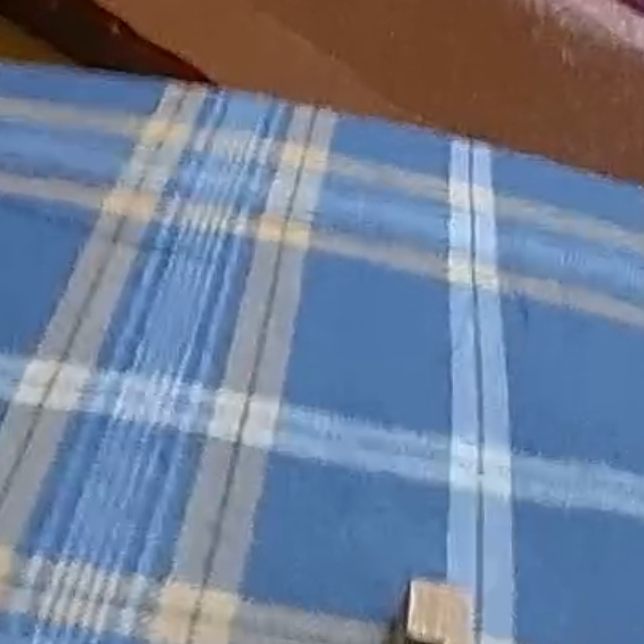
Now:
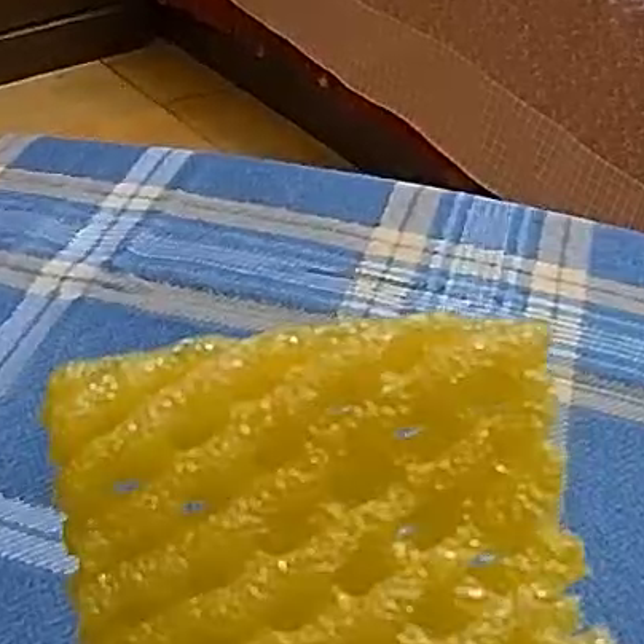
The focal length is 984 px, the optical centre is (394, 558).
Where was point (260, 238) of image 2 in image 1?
[51, 129]
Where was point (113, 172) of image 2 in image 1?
out of view
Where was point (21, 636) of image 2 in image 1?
out of view
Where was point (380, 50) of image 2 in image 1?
out of view
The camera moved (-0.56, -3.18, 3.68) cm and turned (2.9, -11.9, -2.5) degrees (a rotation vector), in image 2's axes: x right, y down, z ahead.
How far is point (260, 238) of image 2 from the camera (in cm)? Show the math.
In image 1: (51, 129)
Lens distortion: too large to triangulate
Depth ≈ 21.6 cm
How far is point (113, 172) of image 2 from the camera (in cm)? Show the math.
In image 1: out of view, so can't triangulate
Depth ≈ 22.9 cm
